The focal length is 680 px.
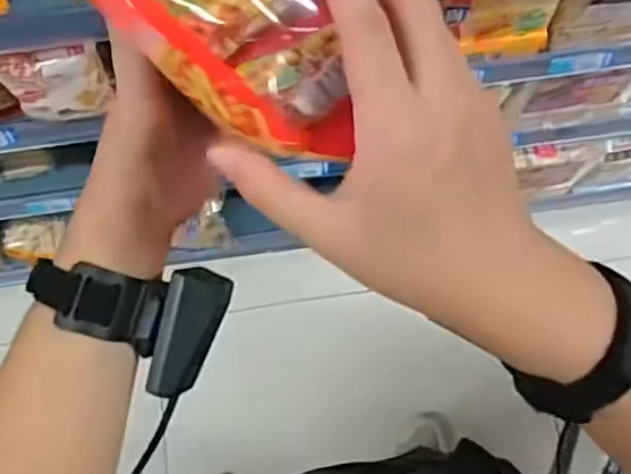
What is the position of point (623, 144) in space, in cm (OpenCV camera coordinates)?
(60.4, -18.6, 135.1)

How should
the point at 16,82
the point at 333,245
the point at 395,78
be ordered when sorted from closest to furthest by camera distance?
the point at 395,78, the point at 333,245, the point at 16,82

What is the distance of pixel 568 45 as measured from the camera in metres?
0.960

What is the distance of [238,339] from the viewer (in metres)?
1.489

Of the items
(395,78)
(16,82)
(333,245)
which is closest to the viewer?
(395,78)

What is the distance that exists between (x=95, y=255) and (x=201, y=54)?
157mm

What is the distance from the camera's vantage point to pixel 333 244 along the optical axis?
11.31 inches

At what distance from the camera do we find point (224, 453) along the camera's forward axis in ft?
4.873

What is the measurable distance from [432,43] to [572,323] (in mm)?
132

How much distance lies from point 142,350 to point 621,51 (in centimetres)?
89.5

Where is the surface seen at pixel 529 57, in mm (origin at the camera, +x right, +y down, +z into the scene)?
(308, -261, 971)

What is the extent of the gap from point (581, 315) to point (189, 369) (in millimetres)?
207

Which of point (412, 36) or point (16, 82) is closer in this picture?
point (412, 36)

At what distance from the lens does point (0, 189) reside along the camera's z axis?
1.195 m

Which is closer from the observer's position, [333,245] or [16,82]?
[333,245]

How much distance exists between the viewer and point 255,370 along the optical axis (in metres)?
1.498

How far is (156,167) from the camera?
0.372 metres

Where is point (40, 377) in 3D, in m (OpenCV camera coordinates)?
(-0.145, 0.072, 0.362)

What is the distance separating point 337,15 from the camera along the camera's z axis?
0.252 meters

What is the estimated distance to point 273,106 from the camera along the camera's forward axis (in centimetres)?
28.2

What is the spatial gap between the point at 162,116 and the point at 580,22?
0.738 metres

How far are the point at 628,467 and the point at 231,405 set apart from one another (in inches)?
47.24

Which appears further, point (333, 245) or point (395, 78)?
point (333, 245)
